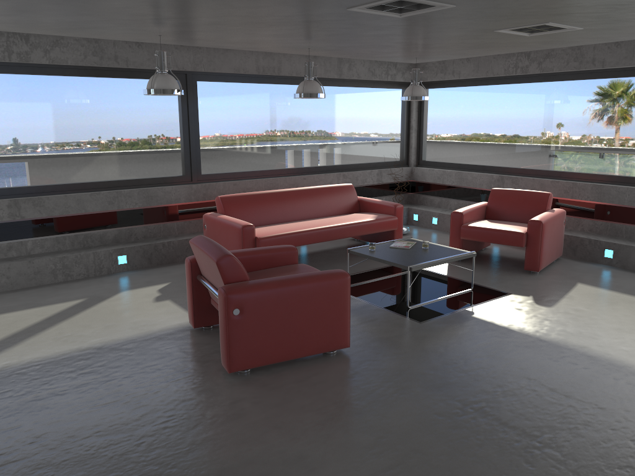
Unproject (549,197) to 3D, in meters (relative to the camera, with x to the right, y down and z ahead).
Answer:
(3.01, -0.53, 7.16)

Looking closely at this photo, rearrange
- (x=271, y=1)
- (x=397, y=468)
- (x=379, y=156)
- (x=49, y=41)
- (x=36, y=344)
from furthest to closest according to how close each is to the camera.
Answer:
(x=379, y=156), (x=49, y=41), (x=36, y=344), (x=271, y=1), (x=397, y=468)

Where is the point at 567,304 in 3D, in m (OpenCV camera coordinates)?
(2.53, 0.67, 5.56)

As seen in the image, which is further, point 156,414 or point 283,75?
point 283,75

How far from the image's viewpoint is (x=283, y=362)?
425 centimetres

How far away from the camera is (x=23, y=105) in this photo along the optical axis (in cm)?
627

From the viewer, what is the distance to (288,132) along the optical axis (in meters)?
8.46

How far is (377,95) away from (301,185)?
7.37 ft

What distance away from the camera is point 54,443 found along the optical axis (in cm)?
321

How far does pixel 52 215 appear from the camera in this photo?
256 inches

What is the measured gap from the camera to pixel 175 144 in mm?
7415

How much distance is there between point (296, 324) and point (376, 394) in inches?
31.3

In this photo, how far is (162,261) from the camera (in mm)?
7091

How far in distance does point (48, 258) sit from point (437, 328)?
4.39 meters

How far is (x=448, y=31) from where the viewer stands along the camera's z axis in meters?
5.17

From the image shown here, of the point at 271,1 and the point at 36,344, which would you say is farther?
the point at 36,344

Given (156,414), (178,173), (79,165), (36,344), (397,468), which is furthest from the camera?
(178,173)

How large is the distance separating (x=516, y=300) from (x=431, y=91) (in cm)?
513

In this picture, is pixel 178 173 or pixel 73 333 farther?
pixel 178 173

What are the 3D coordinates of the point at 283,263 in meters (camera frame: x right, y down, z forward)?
(-0.31, 0.24, 5.11)

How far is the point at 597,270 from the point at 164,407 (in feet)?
18.1

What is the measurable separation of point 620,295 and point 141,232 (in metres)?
5.71

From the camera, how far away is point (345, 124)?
9.10 meters
